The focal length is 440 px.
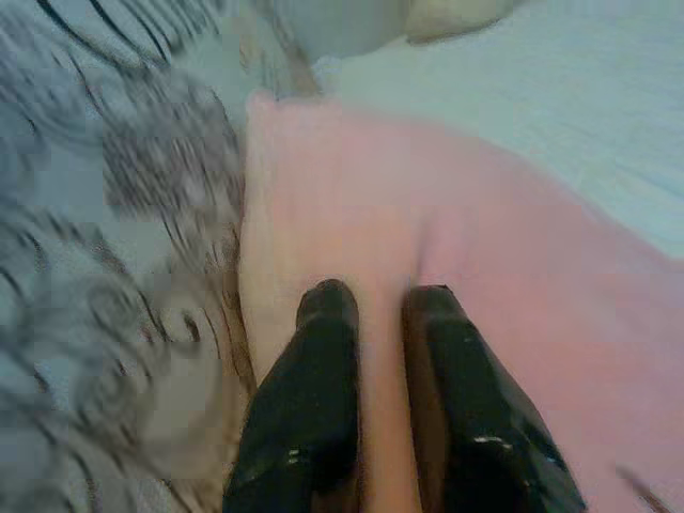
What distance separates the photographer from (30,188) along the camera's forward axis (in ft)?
0.400

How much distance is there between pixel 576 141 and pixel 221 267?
1.497ft

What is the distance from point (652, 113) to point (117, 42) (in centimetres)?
52.7

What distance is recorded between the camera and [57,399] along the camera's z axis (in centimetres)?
9.9

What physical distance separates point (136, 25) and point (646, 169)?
0.445 metres

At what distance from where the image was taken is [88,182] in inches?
5.61

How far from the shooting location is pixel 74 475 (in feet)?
0.311

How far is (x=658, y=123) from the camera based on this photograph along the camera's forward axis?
18.24 inches

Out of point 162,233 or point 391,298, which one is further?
point 162,233

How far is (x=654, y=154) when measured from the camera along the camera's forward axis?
0.431 meters

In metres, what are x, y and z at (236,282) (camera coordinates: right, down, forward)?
(-0.044, 0.010, 0.180)

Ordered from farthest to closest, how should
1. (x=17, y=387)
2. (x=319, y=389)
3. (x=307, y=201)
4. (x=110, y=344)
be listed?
1. (x=307, y=201)
2. (x=110, y=344)
3. (x=17, y=387)
4. (x=319, y=389)

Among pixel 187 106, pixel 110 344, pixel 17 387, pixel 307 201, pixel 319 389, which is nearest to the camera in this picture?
pixel 319 389

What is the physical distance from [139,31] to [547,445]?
0.829 feet

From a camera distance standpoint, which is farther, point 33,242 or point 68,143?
point 68,143

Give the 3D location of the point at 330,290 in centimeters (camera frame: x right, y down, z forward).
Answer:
(-0.3, 0.7, 9.3)

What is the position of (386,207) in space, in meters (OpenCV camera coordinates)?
(0.013, -0.016, 0.133)

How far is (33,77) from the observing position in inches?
5.64

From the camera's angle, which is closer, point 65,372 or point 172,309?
point 65,372

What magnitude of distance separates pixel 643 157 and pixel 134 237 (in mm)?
475

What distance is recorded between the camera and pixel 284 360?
2.75 inches

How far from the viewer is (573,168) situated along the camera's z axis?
17.91 inches

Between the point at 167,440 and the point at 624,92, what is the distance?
61.6 cm
